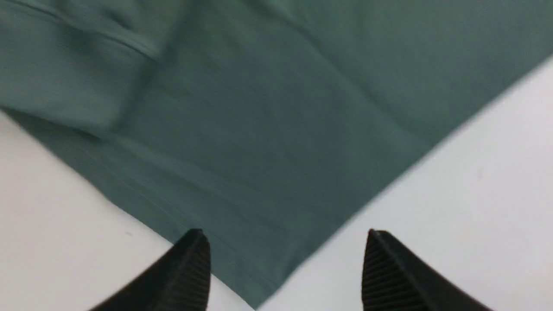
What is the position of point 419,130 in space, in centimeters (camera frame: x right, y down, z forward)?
(8.0, -1.7, 22.1)

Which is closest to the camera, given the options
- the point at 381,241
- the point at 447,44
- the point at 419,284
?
the point at 419,284

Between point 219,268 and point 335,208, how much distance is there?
0.081 m

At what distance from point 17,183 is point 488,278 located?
0.294 meters

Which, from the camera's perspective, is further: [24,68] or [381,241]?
[24,68]

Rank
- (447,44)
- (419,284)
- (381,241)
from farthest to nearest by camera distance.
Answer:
(447,44), (381,241), (419,284)

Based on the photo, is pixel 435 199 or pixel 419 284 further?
pixel 435 199

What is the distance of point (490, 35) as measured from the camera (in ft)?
0.687

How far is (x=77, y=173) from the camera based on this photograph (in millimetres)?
228

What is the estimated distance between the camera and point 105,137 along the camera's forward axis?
222 mm

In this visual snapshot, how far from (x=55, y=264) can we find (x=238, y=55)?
0.567ft

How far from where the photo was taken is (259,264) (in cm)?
24.3

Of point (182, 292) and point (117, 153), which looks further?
point (117, 153)

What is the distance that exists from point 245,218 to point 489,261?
0.515 feet

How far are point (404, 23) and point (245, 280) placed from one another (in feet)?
0.577

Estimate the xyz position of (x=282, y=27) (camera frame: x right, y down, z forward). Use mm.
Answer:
(2, -70, 206)

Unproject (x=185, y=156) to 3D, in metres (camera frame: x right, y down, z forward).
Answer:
(-0.053, -0.002, 0.223)

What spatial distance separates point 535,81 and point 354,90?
0.104 m

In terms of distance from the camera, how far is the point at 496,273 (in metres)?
0.250

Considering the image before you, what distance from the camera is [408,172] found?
0.759ft

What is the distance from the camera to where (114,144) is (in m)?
0.223

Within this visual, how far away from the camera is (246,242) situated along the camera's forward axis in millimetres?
238

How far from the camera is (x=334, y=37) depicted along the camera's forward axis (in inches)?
8.17
